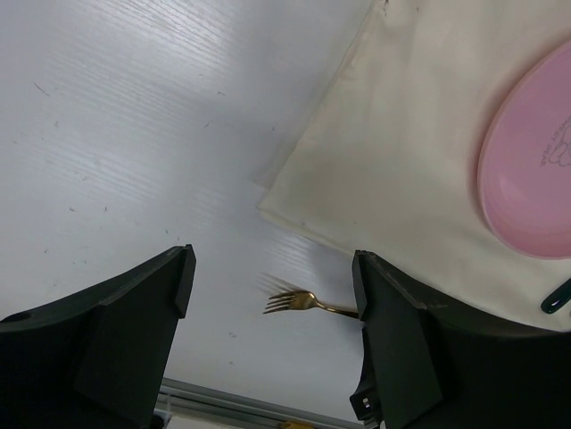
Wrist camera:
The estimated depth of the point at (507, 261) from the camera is 35 cm.
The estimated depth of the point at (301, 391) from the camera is 41 cm.
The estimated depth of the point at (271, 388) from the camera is 40 cm.
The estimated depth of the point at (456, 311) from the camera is 8 cm.
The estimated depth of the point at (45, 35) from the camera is 23 cm.
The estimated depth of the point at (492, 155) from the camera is 29 cm.
